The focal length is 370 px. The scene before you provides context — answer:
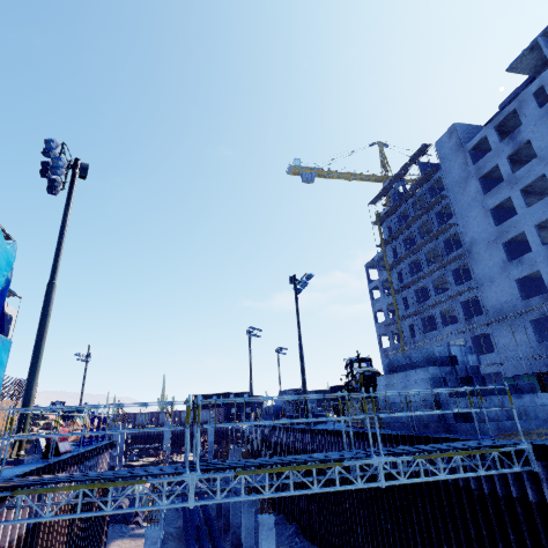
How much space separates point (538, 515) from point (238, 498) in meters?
7.23

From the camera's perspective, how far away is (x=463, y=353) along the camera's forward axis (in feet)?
49.5

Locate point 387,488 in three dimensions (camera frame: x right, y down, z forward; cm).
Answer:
(458, 853, 1613)

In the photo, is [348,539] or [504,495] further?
[348,539]

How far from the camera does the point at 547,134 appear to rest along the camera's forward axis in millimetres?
33623

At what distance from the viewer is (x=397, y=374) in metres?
16.5

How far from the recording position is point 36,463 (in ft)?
37.0

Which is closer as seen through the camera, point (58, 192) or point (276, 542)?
point (58, 192)

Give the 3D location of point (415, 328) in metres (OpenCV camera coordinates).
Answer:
(19.74, 7.29, 53.45)

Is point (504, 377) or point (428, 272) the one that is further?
point (428, 272)

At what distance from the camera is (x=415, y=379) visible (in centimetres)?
1517

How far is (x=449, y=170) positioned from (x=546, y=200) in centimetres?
1392

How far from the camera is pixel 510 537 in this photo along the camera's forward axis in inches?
406

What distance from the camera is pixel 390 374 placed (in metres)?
18.1

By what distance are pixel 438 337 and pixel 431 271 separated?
8.15 meters

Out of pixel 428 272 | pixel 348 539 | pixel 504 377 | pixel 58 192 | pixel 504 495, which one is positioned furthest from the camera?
pixel 428 272

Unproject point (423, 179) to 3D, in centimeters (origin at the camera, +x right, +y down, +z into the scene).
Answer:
(2018, -1299, 4946)

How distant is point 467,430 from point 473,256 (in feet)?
116

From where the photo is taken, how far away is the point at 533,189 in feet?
124

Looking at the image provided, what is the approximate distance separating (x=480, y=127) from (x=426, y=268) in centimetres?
1919

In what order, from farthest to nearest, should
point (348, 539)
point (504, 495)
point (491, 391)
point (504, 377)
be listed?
point (504, 377)
point (348, 539)
point (491, 391)
point (504, 495)

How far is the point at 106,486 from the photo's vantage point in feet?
23.8

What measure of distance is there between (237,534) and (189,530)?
3.83 meters
